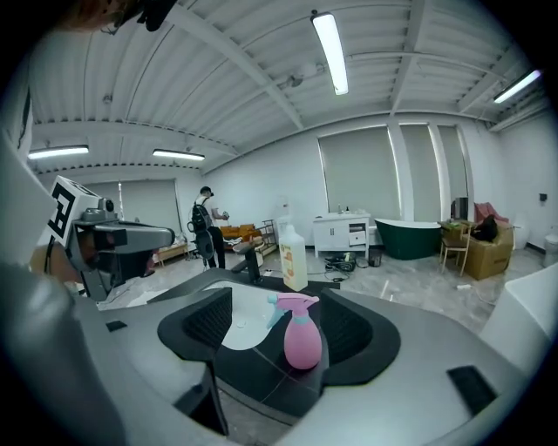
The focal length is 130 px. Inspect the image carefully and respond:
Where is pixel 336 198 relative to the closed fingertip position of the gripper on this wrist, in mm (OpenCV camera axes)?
(1229, -579, 2547)

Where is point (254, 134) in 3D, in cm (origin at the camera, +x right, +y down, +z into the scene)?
(-56.9, -204.4, 268.8)

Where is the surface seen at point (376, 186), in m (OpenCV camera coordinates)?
(1.956, -0.724, 2.246)

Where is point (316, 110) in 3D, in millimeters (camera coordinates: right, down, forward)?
(733, -2169, 2024)

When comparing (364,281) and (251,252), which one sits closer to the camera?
(251,252)

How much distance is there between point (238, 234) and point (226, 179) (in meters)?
1.731

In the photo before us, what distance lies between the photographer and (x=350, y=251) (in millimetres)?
2190

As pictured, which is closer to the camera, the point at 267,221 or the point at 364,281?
the point at 364,281

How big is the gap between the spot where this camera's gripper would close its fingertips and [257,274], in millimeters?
570

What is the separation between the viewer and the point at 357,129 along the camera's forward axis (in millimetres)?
2153

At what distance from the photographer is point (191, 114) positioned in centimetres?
153.9

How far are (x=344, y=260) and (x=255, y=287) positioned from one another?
1701 millimetres

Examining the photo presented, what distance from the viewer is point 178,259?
10.306 feet

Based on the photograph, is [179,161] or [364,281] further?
[179,161]

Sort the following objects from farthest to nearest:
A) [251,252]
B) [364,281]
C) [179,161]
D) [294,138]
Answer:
1. [179,161]
2. [294,138]
3. [364,281]
4. [251,252]

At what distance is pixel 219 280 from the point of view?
653 mm

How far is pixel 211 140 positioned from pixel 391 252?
13.859 feet

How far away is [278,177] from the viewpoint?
3.059m

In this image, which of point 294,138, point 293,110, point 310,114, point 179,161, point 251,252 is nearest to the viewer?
point 251,252

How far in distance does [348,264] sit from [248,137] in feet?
10.837

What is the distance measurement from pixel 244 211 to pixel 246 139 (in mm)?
1883

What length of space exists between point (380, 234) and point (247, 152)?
11.324 ft

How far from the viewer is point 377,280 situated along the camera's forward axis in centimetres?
142.6

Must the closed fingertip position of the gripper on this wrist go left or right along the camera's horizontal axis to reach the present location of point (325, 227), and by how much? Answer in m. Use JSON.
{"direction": "right", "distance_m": 0.845}

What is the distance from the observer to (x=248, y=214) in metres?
3.610

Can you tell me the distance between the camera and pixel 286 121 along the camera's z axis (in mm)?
2351

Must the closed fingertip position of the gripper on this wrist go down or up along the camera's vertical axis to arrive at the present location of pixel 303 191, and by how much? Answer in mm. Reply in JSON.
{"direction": "up", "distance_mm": 766}
